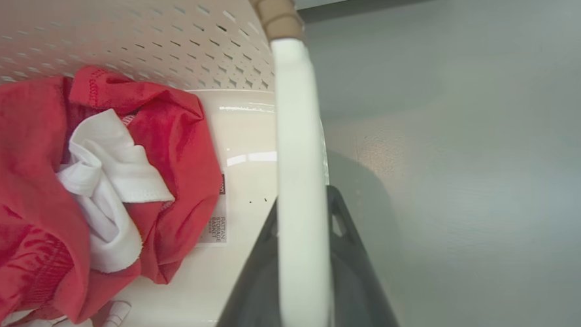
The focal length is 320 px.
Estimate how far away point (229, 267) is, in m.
0.242
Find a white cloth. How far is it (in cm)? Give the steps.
Pixel: (108, 176)
Edge pixels: (89, 117), (140, 252)
Size in pixels = √((140 - 89)² + (252 - 117)²) = 144 px
Physical size ≈ 9.0 cm
Depth = focal length · physical size / size in pixels = 320 · 9.0 / 144 = 20.0 cm
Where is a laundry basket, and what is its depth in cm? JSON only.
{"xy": [154, 2], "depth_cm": 16.6}
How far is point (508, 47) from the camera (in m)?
0.254
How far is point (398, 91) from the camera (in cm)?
27.7
